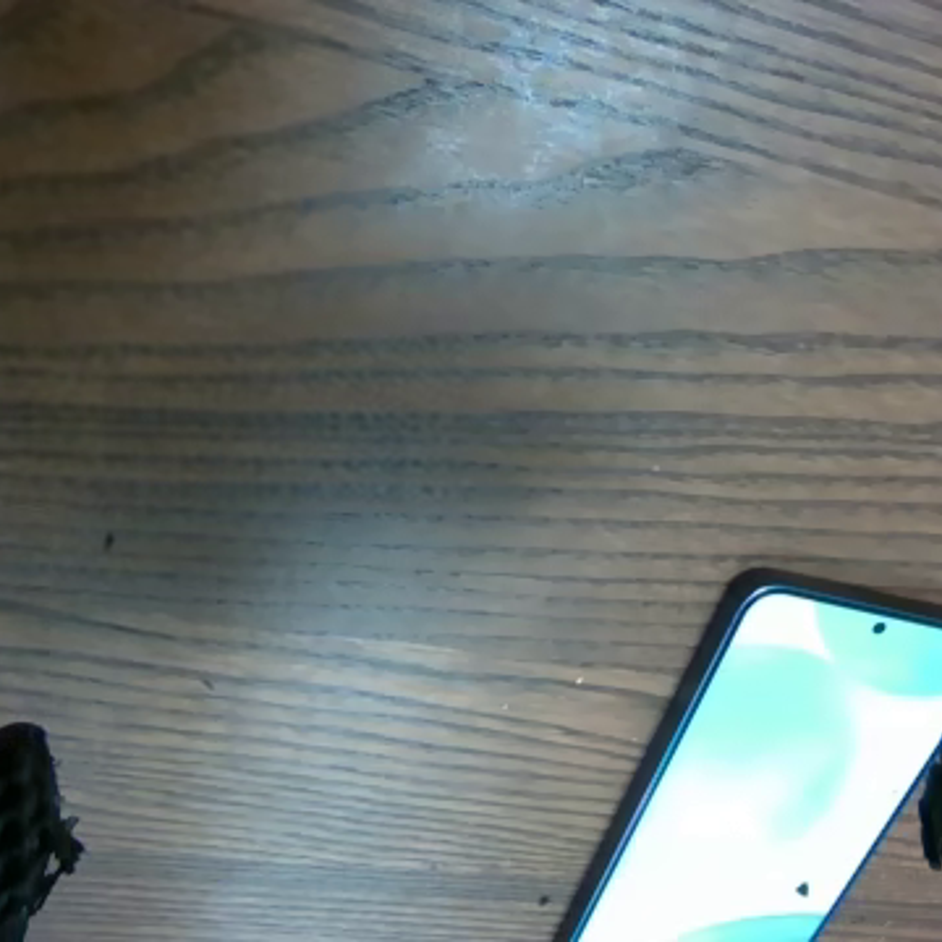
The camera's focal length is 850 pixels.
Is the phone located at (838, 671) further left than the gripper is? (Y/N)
N
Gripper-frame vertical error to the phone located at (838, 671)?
down by 0.065 m
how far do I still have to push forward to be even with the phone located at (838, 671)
roughly 0.097 m
